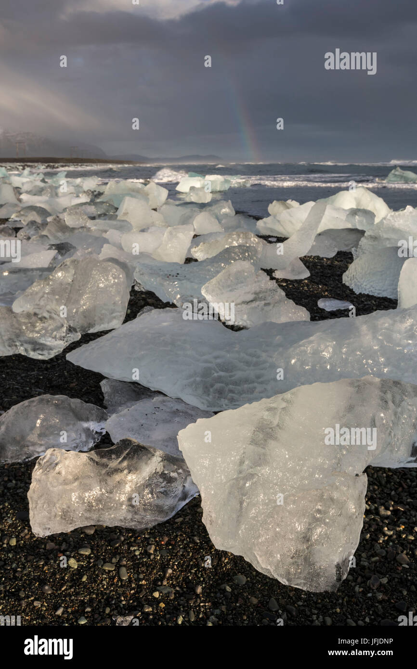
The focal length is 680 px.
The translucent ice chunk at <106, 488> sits 5.7 feet from the camera.
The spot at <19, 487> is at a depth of 6.0 feet.
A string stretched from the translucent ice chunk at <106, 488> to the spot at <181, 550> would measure 0.8 feet.
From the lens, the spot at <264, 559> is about 5.2 feet away.
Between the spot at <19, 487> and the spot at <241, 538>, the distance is 2.1 feet.
